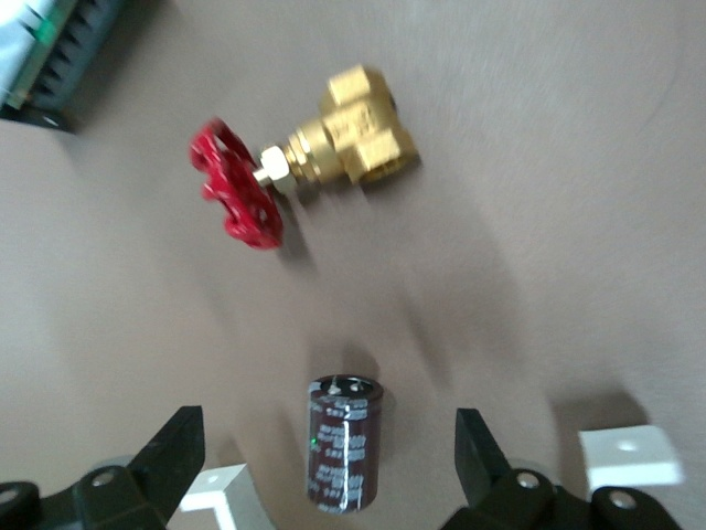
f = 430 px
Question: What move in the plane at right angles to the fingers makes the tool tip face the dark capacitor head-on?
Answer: 0.6 cm to the right and 0.4 cm down in the gripper's frame.

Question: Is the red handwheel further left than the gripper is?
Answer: yes

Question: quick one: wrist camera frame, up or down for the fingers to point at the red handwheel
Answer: Up in the wrist-cam view.

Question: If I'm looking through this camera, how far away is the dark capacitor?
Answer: About 16.2 cm from the camera.

